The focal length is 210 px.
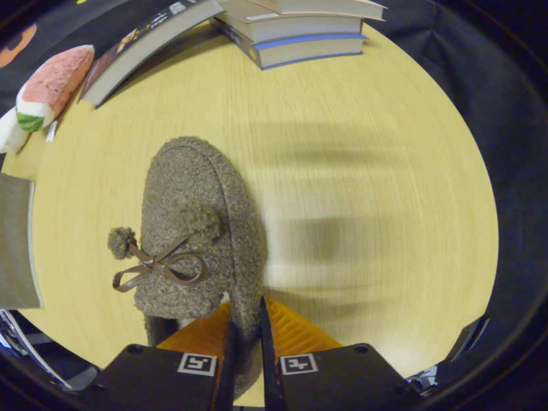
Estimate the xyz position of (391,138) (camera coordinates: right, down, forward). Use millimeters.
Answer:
(122, -78, 184)

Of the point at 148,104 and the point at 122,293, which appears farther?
the point at 148,104

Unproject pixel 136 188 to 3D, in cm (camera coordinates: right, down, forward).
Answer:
(-13.9, -2.1, 18.3)

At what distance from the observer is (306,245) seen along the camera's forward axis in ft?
0.526

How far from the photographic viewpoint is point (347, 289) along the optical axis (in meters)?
0.149

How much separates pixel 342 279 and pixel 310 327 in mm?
66

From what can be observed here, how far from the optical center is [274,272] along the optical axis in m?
0.155

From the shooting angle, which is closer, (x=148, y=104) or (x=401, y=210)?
(x=401, y=210)

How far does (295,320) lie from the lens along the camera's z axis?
0.104m

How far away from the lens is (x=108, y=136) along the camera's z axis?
20.4 cm

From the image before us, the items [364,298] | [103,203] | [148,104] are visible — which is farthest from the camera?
[148,104]

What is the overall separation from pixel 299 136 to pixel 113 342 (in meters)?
0.344

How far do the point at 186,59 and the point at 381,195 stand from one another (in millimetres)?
340

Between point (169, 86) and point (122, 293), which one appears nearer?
point (122, 293)

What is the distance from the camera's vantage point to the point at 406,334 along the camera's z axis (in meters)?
0.132

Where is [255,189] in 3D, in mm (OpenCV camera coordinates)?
(-15, -16, 174)

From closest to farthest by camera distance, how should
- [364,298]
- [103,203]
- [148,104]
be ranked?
[364,298] → [103,203] → [148,104]

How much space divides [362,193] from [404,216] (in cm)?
4.8

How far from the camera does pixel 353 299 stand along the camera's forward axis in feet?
0.480

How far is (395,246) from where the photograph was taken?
0.515 feet

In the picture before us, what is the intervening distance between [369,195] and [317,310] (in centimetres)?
11.6

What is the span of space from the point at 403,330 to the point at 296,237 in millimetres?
151

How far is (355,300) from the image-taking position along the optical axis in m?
0.146
